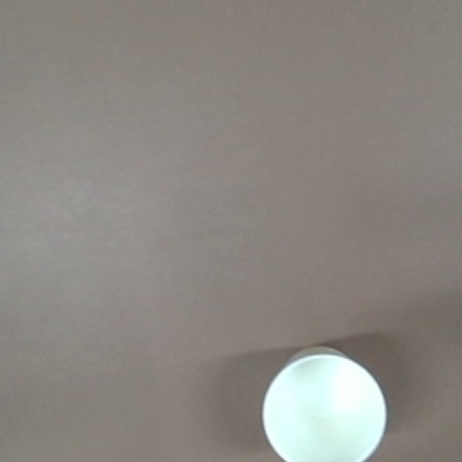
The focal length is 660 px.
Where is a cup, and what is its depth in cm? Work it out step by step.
Pixel: (342, 435)
Edge pixels: (274, 381), (374, 447)
Apparent size = sqrt((374 - 274)^2 + (447 - 381)^2) = 120 px
Real size: about 7.6 cm
Distance = focal length * real size / apparent size = 660 * 7.6 / 120 = 41.8 cm
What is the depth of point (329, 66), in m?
0.476
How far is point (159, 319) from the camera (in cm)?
50.0
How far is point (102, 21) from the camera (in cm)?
48.3
